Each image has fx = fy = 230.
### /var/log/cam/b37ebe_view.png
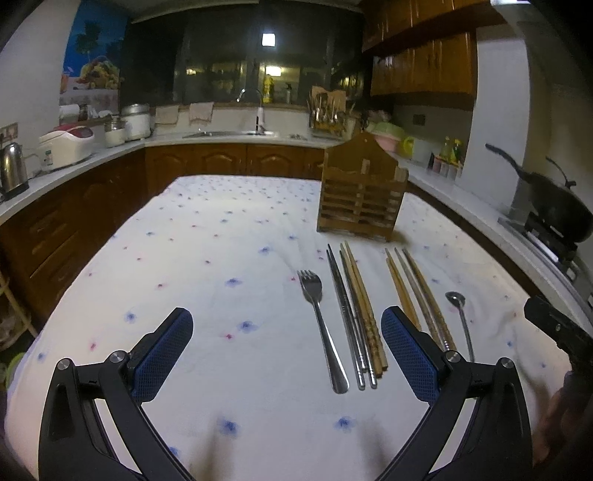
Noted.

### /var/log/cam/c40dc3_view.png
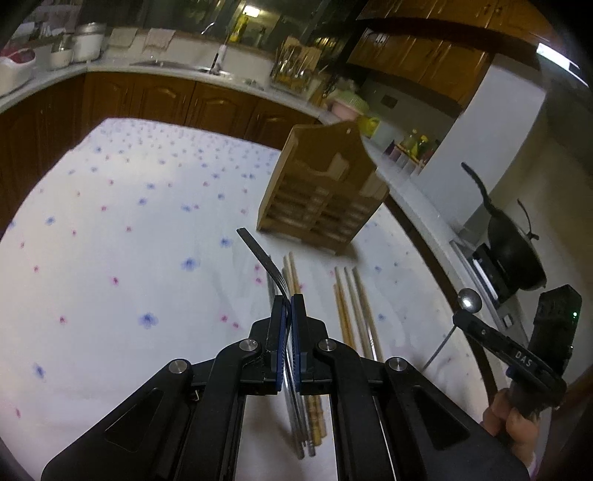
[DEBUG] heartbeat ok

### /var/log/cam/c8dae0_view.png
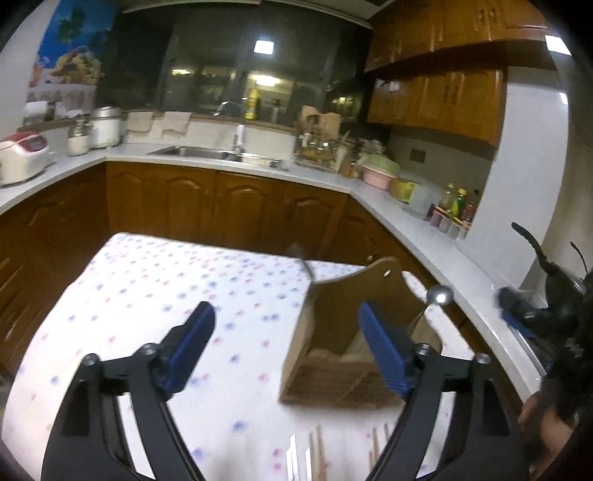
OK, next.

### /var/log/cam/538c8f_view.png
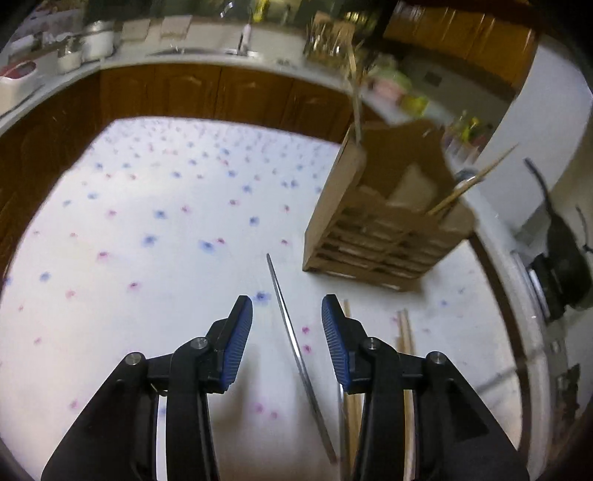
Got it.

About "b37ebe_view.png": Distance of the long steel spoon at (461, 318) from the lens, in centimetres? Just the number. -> 22.5
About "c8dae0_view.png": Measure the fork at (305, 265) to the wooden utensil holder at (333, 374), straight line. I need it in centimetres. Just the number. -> 33.2
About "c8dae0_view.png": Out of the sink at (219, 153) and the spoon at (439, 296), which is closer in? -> spoon
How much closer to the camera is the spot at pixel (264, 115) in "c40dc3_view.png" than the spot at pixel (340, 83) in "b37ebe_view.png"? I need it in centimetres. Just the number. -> 51.5
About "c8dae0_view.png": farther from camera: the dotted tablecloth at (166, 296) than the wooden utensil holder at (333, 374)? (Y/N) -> Y
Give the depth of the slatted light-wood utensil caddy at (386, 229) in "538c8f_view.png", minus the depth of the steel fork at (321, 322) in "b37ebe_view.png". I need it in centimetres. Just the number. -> -4.3
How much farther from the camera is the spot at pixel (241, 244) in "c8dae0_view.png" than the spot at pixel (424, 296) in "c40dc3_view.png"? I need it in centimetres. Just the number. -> 89.6
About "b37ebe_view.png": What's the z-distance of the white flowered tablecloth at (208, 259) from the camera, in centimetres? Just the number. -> 30.0
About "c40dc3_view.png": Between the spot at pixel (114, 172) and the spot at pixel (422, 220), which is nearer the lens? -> spot at pixel (114, 172)
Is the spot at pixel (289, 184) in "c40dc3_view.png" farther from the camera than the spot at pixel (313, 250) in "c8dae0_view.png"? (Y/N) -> N
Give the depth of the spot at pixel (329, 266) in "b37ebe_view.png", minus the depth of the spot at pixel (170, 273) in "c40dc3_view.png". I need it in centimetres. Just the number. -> 9.8
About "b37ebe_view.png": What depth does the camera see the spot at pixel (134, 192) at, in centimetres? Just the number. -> 117.7
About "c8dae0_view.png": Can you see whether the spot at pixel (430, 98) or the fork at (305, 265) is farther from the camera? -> spot at pixel (430, 98)
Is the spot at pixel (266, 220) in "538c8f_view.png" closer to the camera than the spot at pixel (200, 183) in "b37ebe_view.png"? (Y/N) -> Y
